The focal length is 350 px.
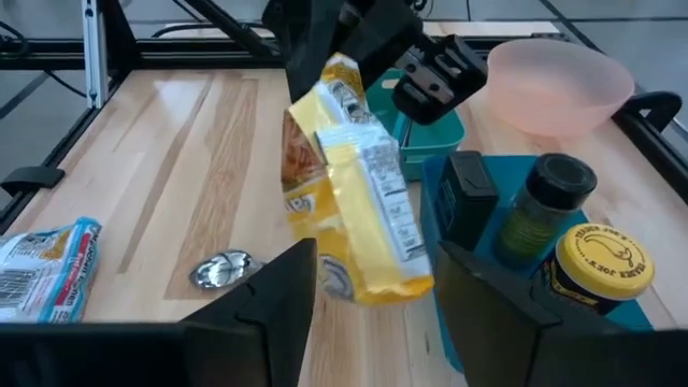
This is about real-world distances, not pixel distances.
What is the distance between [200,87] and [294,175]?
466 mm

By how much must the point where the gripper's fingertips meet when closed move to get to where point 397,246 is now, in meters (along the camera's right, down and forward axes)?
(0.008, 0.000, 0.018)

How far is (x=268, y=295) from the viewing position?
0.069 metres

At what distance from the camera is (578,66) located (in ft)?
1.568

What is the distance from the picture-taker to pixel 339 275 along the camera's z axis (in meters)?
0.135

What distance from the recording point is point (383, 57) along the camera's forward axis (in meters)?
0.193

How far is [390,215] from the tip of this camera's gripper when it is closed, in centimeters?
2.4

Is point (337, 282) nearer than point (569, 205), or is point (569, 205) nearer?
point (337, 282)

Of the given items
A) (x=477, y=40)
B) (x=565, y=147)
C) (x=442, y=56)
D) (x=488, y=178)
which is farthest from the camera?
(x=477, y=40)

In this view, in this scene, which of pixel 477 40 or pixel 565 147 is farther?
pixel 477 40

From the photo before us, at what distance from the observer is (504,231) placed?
31.7cm

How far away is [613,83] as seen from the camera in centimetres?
43.7

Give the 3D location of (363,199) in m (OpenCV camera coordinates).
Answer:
(0.007, 0.001, 0.130)

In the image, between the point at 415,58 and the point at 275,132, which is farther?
the point at 275,132

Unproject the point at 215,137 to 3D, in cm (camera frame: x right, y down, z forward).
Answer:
(-17.0, -7.7, 45.7)

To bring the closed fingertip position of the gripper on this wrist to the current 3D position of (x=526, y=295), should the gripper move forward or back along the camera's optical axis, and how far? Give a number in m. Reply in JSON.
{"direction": "back", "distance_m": 0.040}

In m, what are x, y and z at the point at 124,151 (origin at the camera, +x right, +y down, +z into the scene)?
(-0.279, -0.057, 0.438)

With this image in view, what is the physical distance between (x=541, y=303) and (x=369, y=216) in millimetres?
70

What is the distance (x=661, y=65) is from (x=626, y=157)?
284.1 centimetres

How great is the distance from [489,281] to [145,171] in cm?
43.6

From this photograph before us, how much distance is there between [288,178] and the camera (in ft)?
0.501

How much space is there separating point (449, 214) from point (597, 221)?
18.1 centimetres

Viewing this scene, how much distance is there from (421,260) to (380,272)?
16 mm

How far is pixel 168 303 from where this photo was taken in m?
0.304

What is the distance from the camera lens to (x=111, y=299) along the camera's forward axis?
0.306 m

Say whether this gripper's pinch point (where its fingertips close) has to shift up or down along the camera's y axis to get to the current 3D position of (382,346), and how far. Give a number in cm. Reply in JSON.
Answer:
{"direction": "down", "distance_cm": 10.2}

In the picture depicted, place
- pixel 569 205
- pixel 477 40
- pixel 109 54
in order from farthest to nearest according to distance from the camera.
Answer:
pixel 477 40
pixel 109 54
pixel 569 205
